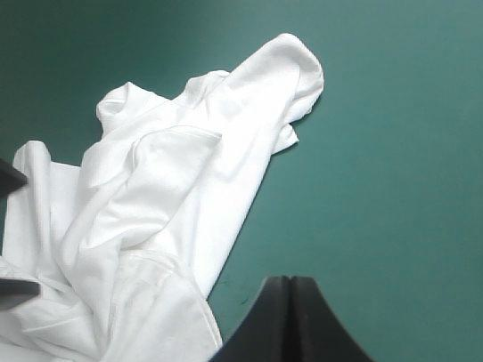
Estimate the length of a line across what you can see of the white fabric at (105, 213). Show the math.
Actual span ≈ 18.1 cm
Opposite edges: (28, 183), (224, 261)
Span in the image = √((224 − 28)² + (261 − 183)²) = 211 px
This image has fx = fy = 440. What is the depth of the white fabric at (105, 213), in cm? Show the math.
Distance from the camera = focal length × actual span / span in the image = 440 × 18.1 / 211 = 37.7 cm
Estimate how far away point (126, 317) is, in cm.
33.5
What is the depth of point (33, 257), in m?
0.353
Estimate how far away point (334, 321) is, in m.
0.094
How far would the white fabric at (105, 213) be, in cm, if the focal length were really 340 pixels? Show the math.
Distance from the camera = focal length × actual span / span in the image = 340 × 18.1 / 211 = 29.2 cm
